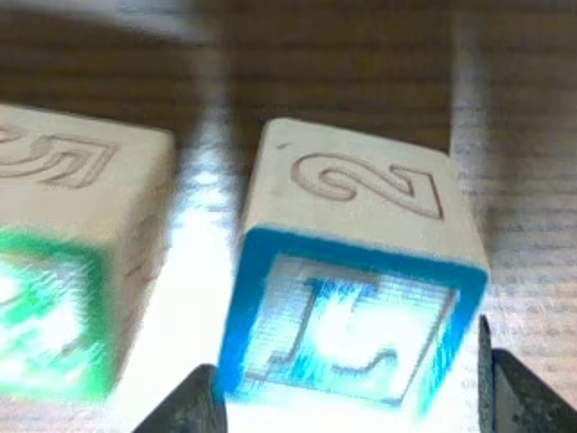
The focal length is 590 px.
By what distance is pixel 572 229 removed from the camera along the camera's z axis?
0.326 feet

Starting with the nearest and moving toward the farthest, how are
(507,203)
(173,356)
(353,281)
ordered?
(353,281) → (507,203) → (173,356)

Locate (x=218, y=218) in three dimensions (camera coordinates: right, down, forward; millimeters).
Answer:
(-12, 0, 103)

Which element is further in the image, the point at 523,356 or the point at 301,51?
the point at 523,356

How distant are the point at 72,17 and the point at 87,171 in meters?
0.02

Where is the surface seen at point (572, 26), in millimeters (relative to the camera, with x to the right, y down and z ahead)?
(42, -28, 81)

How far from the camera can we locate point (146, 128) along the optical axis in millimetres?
94

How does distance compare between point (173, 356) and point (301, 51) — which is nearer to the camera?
point (301, 51)

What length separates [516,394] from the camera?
7.6 centimetres

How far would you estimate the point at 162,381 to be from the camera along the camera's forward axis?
0.13 meters

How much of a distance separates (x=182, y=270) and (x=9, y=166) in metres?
0.04

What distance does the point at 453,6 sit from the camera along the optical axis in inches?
3.18

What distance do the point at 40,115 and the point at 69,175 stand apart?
18 mm

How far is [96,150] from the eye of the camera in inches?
3.38

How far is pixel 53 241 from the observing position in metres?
0.07

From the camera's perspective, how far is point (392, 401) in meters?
0.08

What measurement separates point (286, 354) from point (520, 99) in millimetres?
52

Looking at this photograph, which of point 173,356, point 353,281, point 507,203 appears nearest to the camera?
point 353,281

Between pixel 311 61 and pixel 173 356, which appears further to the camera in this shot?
pixel 173 356

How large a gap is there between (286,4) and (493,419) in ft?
0.23

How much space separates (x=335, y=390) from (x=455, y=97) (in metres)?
0.05

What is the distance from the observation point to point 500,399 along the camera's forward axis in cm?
8.3

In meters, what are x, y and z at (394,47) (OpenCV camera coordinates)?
(0.016, -0.025, 0.085)
